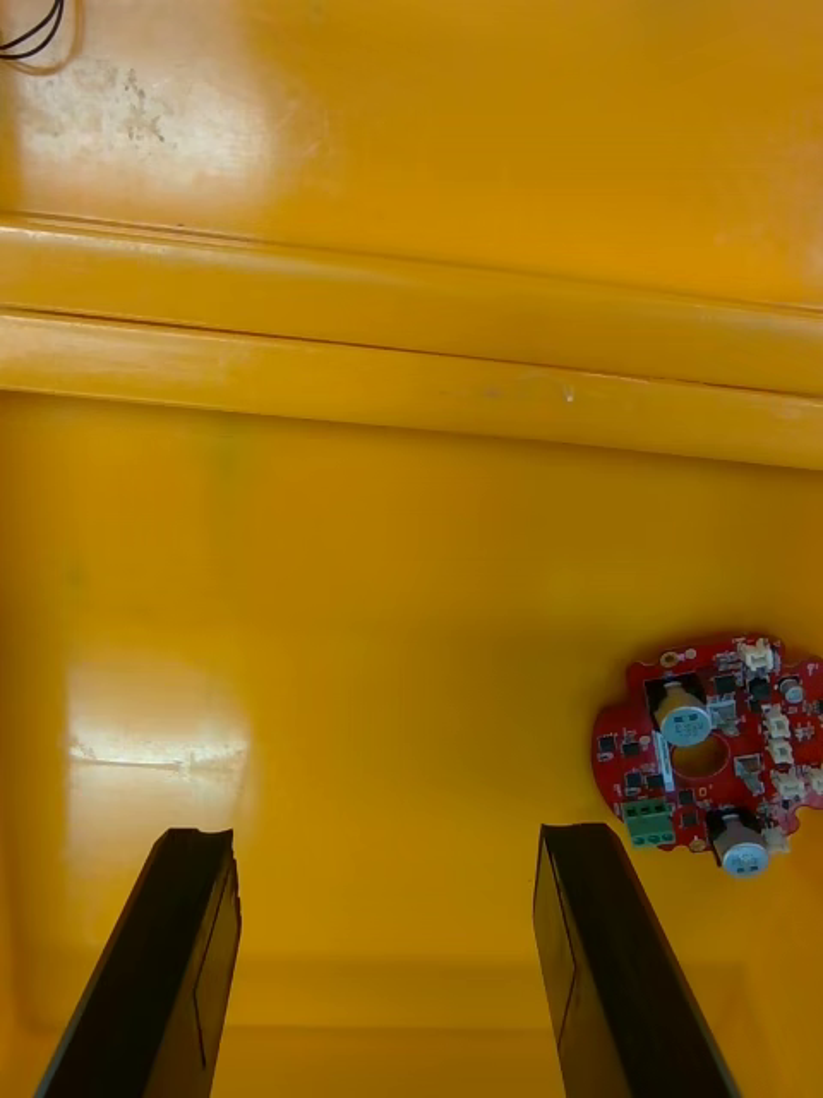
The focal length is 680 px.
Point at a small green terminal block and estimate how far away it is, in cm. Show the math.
Pixel: (643, 820)
Endpoints: (628, 827), (669, 819)
Size in pixels = sqrt((669 - 628)^2 + (827 - 819)^2) = 42 px
Physical size: about 1.5 cm
Depth = focal length * physical size / size in pixels = 680 * 1.5 / 42 = 24.3 cm
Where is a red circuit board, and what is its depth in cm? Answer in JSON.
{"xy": [626, 752], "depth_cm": 23.9}
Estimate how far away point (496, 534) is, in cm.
21.4
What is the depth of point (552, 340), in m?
0.133
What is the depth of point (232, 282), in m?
0.126
